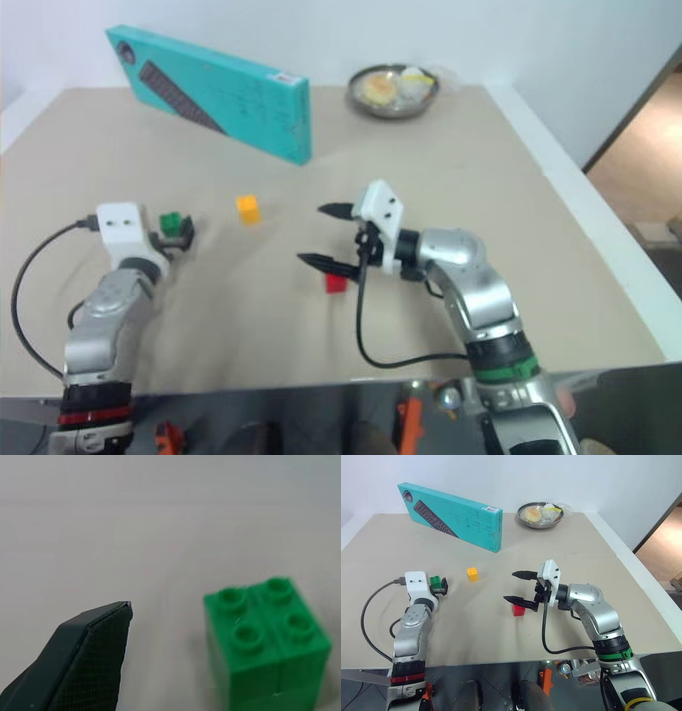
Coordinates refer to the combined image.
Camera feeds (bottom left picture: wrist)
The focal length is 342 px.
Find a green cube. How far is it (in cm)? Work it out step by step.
Pixel: (267, 650)
Edge pixels: (224, 661), (329, 640)
Span in the image = √((329 - 224)² + (661 - 640)²) = 107 px
Actual span ≈ 3.2 cm
Distance from the camera = focal length · actual span / span in the image = 342 · 3.2 / 107 = 10.2 cm
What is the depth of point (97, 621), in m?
0.079
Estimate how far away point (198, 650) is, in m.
0.136
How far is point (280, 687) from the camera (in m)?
0.107
